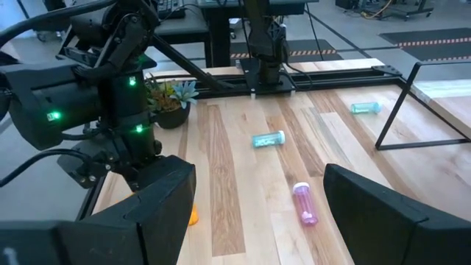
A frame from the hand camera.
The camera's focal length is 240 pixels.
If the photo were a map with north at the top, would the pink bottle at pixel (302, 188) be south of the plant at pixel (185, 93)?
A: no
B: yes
B
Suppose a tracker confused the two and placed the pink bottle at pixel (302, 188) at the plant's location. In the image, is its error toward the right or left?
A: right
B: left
B
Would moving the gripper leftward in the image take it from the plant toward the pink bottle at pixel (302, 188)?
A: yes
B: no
B
